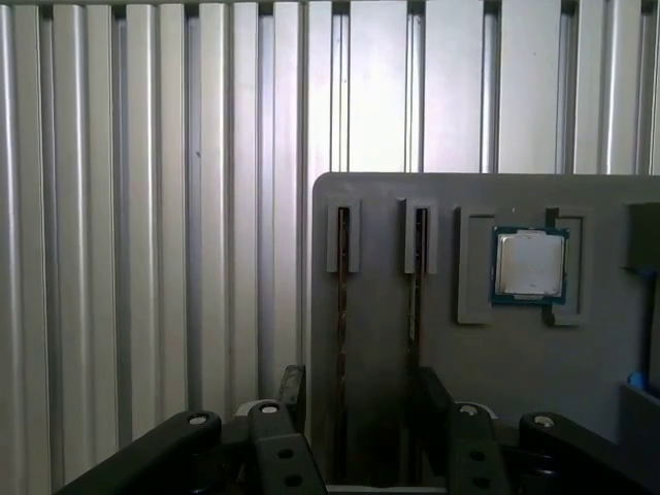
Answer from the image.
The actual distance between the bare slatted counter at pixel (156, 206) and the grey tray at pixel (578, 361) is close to 23.8 centimetres.
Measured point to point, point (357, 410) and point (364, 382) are 1.6 centimetres apart.
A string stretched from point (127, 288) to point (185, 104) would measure 10.6 centimetres.
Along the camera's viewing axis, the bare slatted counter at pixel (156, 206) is 22.2 centimetres out.
